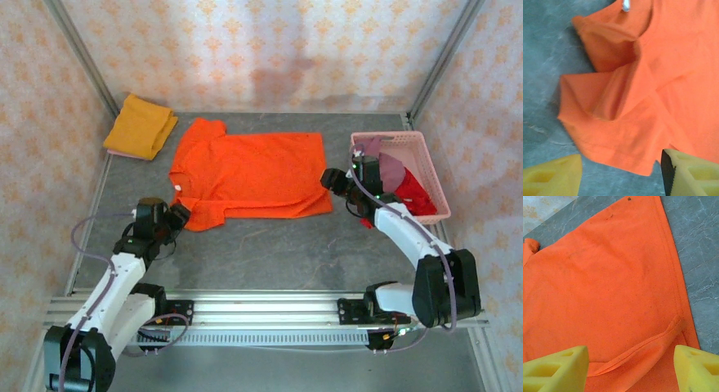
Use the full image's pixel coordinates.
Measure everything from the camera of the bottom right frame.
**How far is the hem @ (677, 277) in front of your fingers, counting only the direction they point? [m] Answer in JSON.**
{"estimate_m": 0.142}

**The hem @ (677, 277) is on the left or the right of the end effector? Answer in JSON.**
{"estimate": "right"}

